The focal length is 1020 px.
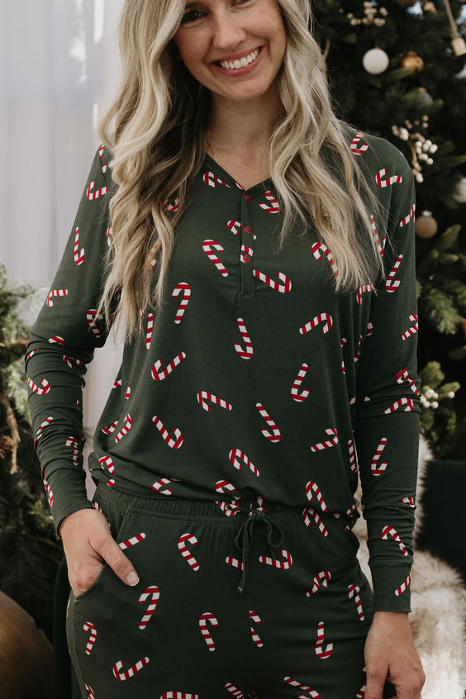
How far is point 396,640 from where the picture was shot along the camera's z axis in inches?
47.0

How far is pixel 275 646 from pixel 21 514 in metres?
1.11

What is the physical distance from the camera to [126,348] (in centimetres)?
130

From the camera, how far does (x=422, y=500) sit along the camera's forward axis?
222cm

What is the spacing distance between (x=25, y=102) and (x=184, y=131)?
50.9 inches

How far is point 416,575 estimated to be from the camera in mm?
2098

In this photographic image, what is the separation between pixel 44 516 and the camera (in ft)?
7.10

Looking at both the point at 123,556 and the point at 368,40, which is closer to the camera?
the point at 123,556

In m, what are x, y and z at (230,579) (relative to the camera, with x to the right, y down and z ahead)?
(0.00, 0.26, 1.17)

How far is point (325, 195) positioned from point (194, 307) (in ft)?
0.68

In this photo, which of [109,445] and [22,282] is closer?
[109,445]

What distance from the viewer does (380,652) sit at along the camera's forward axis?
3.89 ft

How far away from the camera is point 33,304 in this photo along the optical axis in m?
2.28

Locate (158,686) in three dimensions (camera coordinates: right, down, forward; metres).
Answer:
(-0.09, 0.38, 1.19)

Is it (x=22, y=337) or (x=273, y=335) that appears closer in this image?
(x=273, y=335)

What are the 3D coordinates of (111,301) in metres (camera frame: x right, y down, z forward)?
(-0.16, -0.06, 1.35)

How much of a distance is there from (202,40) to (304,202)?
0.77 ft

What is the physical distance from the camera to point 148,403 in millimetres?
1223

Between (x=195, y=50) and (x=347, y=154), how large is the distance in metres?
0.23

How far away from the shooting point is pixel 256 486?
1.18 meters

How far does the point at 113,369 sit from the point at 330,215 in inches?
61.6
